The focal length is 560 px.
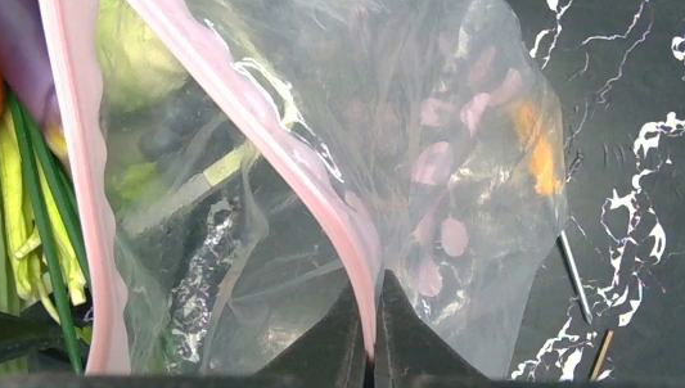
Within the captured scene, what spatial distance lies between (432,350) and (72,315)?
0.887 ft

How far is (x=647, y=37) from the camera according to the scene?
0.398 m

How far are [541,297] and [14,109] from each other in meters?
0.347

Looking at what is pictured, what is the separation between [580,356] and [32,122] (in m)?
0.372

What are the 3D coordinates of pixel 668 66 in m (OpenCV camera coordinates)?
(0.240, -0.094, 0.395)

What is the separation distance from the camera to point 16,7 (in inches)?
11.30

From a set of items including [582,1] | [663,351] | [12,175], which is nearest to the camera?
[12,175]

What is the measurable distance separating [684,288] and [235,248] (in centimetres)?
32.3

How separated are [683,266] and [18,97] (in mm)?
432

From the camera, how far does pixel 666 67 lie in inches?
15.55

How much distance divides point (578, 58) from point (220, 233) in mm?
297

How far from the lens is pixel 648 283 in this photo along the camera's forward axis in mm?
381

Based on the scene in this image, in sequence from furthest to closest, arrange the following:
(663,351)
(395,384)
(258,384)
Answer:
1. (663,351)
2. (395,384)
3. (258,384)

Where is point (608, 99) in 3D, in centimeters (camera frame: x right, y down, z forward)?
(19.4, -6.9, 39.5)

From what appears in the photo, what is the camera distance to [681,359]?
0.375 metres

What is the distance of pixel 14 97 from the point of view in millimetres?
313

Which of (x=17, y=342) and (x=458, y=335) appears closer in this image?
(x=17, y=342)

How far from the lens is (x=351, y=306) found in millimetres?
115

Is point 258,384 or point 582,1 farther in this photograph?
point 582,1

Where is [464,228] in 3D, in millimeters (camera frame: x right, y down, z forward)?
(56, 16, 252)

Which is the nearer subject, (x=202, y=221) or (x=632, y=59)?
(x=202, y=221)

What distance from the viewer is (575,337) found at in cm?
38.0

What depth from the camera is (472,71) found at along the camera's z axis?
0.264 meters
